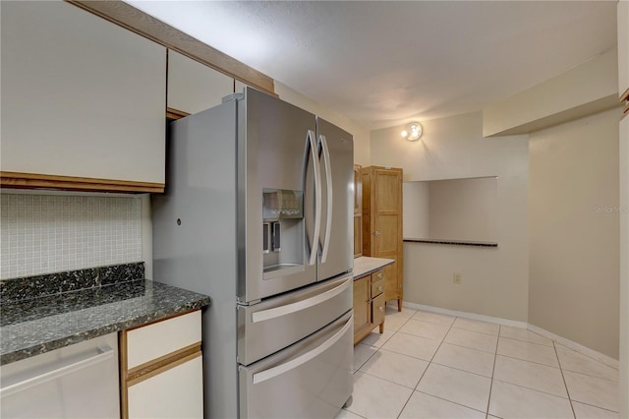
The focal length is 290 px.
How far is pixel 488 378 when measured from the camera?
2.23m

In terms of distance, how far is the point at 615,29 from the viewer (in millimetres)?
1878

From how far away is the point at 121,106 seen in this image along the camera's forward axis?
1320mm

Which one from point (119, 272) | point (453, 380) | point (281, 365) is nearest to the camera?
point (281, 365)

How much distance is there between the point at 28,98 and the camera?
42.3 inches

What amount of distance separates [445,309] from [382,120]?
2.49 meters

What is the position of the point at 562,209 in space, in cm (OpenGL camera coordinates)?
(235, 0, -279)

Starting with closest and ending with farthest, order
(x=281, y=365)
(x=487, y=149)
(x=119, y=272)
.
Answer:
(x=281, y=365) → (x=119, y=272) → (x=487, y=149)

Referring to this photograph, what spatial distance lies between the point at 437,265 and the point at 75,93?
12.3 ft

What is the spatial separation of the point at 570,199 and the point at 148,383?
348 cm

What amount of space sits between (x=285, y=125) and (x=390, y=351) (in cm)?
228

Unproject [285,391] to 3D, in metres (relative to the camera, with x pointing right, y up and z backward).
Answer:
(-0.14, -0.85, -1.37)

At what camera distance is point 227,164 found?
4.19 feet

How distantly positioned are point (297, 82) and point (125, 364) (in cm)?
239

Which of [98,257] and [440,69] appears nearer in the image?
[98,257]

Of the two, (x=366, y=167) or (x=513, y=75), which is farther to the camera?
(x=366, y=167)

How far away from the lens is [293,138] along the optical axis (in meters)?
1.41

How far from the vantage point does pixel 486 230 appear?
134 inches

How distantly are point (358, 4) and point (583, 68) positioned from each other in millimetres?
2004

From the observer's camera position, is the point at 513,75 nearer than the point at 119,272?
No

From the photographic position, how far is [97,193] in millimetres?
1502

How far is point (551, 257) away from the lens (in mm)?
2910

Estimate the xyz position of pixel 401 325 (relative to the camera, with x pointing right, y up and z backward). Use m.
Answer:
(0.98, -1.30, -3.30)
